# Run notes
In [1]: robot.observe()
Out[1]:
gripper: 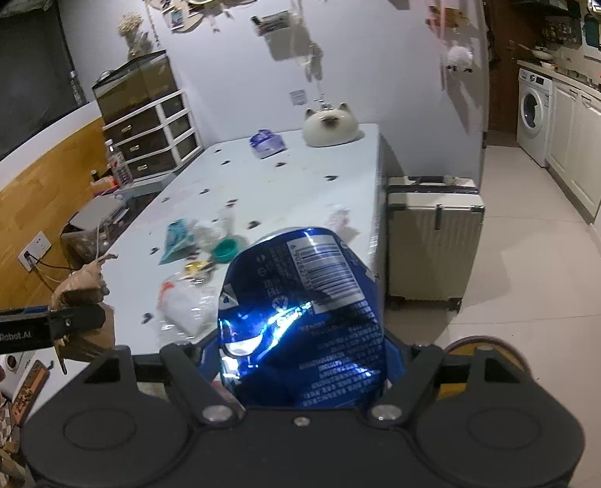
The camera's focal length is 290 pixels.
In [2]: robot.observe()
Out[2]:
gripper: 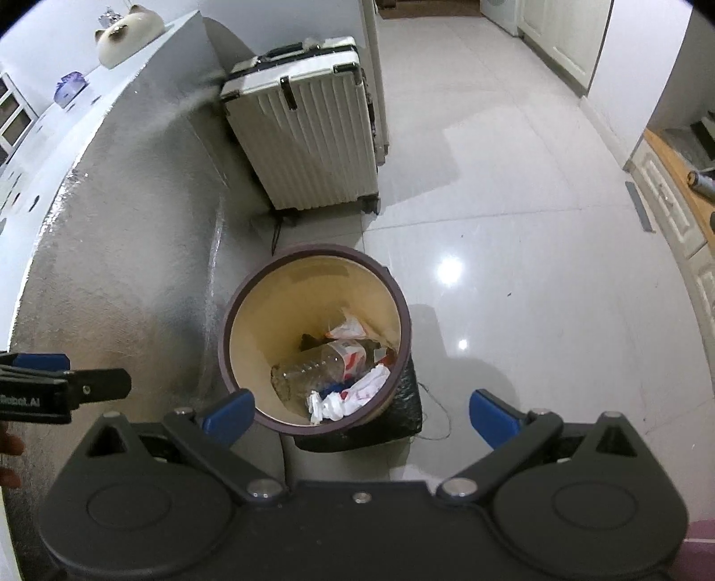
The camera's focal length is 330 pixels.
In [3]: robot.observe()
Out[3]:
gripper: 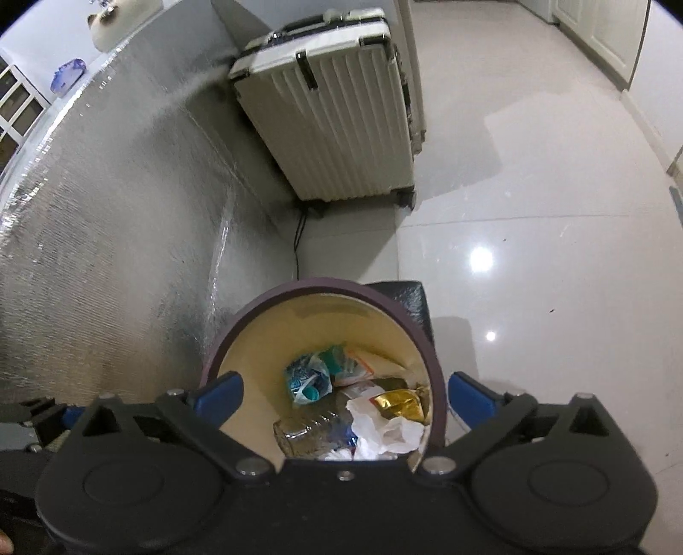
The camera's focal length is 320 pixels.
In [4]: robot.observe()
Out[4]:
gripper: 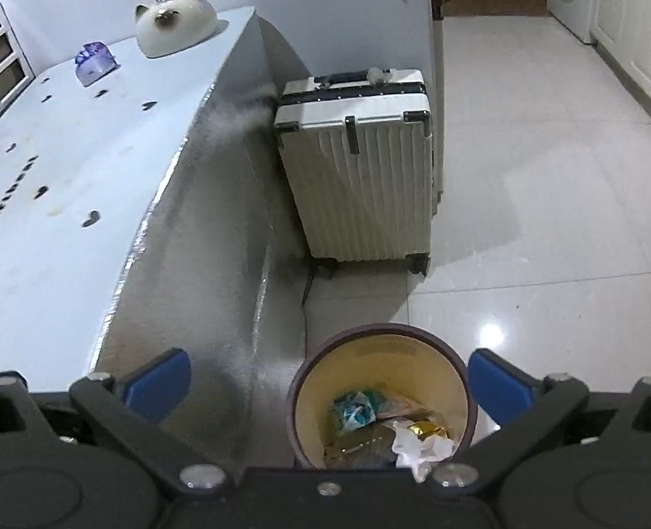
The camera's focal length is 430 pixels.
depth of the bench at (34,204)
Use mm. 541
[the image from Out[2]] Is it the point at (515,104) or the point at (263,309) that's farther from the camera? point at (515,104)
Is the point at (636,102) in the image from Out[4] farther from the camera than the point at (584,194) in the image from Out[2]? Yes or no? yes
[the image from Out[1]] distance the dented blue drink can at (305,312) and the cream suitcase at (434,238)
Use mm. 950
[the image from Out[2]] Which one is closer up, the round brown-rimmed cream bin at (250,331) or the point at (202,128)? round brown-rimmed cream bin at (250,331)
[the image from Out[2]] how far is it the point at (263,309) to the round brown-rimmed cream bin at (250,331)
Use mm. 39
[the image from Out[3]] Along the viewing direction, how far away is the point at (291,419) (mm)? 398
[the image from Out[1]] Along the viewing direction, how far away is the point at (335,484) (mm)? 34
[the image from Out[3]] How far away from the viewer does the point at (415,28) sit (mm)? 1323
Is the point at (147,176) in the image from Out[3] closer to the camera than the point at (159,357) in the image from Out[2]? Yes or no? yes
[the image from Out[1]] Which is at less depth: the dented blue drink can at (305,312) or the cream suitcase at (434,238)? dented blue drink can
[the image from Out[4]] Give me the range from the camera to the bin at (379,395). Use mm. 688
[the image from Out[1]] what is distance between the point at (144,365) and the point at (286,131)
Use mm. 1095
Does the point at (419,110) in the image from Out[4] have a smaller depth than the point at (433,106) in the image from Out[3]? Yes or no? yes
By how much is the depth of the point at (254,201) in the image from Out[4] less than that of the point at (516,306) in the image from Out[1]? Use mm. 234
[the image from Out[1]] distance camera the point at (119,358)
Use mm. 72
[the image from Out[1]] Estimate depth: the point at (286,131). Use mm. 1064
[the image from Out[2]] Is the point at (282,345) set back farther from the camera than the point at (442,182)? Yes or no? no
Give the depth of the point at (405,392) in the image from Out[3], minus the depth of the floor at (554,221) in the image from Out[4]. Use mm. -863
